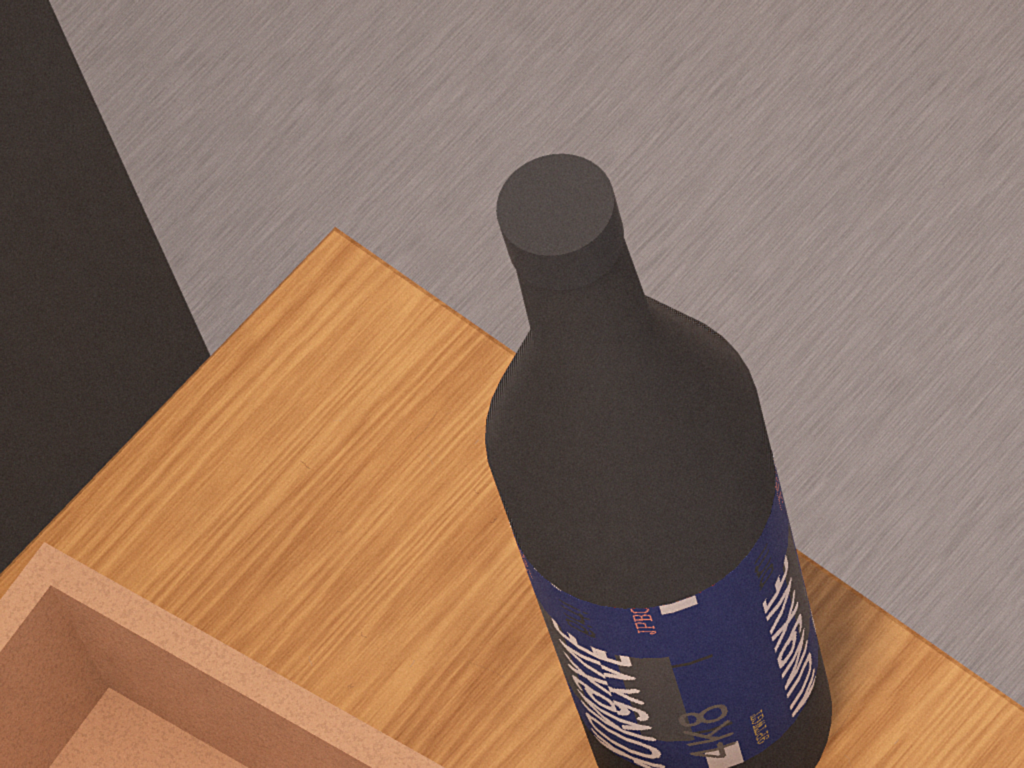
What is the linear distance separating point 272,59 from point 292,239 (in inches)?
5.14

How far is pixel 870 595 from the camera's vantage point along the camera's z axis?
7.986 feet

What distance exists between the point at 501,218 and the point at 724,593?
16.6cm

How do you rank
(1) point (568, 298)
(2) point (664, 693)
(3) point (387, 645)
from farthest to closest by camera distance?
(3) point (387, 645)
(2) point (664, 693)
(1) point (568, 298)

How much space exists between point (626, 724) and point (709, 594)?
84 mm

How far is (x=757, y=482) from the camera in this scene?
120.5cm

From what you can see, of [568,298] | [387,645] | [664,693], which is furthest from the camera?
[387,645]

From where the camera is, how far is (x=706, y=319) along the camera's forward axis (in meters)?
2.539

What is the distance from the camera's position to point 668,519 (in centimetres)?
118.3

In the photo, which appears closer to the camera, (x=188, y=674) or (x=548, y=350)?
(x=548, y=350)

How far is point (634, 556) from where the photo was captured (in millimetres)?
1191

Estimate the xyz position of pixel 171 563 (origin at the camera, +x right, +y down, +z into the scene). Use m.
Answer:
(-0.110, 0.058, 1.424)

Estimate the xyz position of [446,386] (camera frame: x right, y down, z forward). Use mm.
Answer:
(-21, 1, 1439)

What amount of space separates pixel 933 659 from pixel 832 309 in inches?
46.24

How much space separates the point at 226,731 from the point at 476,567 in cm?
10.1

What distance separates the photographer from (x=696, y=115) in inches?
102.70

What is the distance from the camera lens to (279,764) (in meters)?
1.353

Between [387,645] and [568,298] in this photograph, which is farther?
[387,645]

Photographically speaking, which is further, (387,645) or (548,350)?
(387,645)

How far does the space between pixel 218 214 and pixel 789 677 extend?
1.374 meters

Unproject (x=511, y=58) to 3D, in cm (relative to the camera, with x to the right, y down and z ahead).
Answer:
(0.0, -19.5, 265.1)

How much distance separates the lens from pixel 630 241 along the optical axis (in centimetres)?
257.3

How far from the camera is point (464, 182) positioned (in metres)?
2.613
